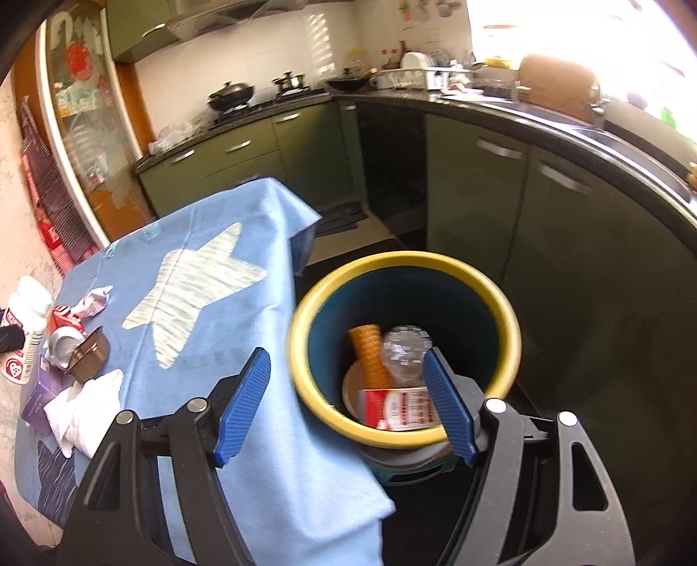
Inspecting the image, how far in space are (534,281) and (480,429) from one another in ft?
2.031

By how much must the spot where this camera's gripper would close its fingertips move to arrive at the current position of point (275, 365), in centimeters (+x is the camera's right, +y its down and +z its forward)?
(-5.5, 2.6, 6.8)

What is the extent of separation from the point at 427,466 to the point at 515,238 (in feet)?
1.803

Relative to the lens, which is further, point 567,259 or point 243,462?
point 567,259

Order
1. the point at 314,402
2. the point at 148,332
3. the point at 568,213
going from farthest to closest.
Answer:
the point at 568,213 > the point at 148,332 > the point at 314,402

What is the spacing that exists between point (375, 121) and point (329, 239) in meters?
0.737

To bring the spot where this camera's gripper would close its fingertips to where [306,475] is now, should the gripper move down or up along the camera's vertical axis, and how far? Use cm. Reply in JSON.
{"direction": "down", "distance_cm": 9.0}

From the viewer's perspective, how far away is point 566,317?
1.467 ft

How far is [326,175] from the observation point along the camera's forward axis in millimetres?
1598

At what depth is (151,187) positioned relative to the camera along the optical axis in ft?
4.063

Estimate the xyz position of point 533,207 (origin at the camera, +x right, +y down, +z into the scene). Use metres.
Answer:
(0.402, -0.166, 0.455)

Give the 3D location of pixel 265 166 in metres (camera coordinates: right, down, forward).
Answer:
(-0.472, -0.699, 1.439)

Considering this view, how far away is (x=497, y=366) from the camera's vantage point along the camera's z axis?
0.215m

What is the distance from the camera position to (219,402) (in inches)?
2.98

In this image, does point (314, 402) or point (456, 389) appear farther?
point (314, 402)

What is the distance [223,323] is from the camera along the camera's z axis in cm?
23.2

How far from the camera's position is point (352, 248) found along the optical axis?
1459 mm

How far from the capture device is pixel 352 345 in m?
0.373

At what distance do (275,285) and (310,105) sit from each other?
145.8 centimetres

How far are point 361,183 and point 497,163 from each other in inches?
42.42

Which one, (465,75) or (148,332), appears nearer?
(148,332)

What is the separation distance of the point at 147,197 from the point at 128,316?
1.495m

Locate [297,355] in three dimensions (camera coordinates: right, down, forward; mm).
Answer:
(-45, 67, 249)

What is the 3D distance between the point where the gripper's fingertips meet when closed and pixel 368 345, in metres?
0.212

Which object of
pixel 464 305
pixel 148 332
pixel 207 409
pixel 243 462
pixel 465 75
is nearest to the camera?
pixel 207 409

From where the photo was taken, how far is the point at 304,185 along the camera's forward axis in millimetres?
1596

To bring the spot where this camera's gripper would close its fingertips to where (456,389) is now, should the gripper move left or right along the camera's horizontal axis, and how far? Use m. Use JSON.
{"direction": "right", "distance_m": 0.037}
